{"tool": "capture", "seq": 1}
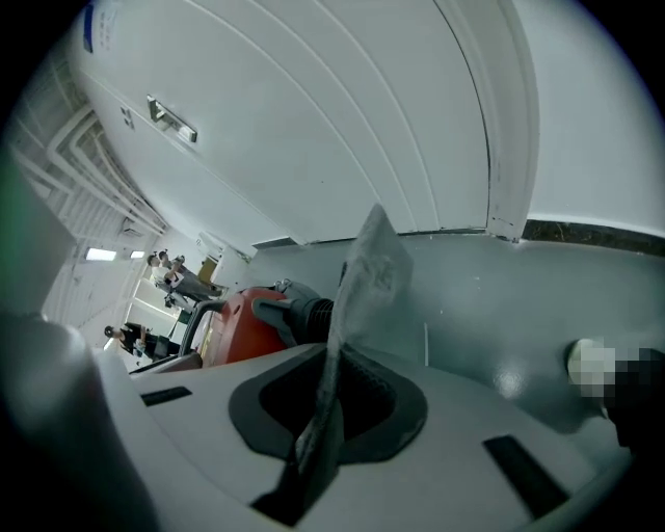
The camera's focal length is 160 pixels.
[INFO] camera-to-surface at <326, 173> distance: 45 cm
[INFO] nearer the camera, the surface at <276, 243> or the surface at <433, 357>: the surface at <433, 357>
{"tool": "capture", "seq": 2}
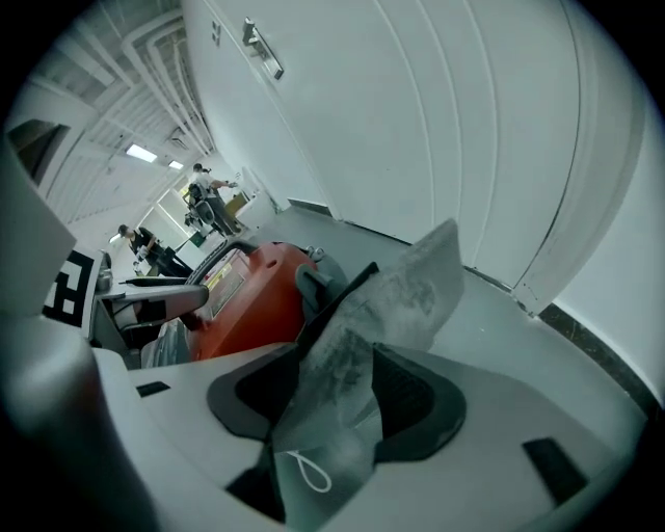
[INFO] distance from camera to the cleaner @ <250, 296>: 13 cm
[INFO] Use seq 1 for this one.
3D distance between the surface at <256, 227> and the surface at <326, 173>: 86 cm
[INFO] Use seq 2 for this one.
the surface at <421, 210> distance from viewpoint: 46 cm
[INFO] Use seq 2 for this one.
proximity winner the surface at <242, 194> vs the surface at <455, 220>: the surface at <455, 220>
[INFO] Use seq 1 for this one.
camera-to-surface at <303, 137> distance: 36 cm
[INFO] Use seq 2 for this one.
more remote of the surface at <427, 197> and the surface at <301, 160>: the surface at <301, 160>
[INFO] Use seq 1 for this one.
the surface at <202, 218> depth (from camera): 149 cm
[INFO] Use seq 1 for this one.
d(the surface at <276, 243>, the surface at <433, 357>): 126 cm
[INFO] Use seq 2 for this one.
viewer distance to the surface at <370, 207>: 66 cm
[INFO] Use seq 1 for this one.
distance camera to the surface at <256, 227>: 110 cm
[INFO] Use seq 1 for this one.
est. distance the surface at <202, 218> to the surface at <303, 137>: 185 cm
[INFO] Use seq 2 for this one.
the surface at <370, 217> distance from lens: 72 cm
